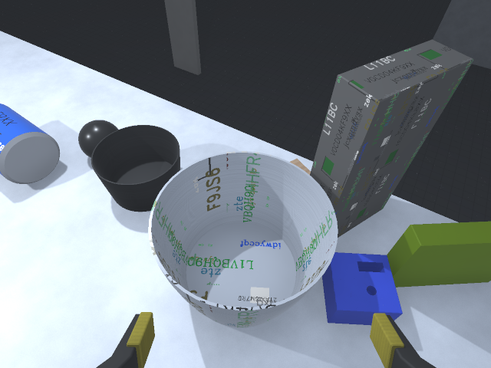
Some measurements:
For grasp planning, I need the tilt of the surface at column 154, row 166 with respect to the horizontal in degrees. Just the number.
0
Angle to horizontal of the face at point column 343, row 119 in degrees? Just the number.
90
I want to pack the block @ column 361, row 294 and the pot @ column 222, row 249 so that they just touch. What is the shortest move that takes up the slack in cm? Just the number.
1.9
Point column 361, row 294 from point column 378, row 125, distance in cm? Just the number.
16.4
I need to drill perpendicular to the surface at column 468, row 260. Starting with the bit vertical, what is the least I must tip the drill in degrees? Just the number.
90
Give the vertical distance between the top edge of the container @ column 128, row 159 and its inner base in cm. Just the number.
5.6
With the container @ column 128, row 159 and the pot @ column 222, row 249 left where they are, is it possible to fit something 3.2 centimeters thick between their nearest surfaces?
yes
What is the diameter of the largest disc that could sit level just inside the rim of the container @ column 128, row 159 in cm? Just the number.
10.2
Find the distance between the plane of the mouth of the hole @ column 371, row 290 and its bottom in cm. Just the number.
1.2
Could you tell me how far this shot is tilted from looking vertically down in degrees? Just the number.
40
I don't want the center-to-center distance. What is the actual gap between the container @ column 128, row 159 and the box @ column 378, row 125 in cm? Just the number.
15.6
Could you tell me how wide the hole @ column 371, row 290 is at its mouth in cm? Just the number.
1.0
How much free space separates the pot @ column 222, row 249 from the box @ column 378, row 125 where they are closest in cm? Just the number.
0.7
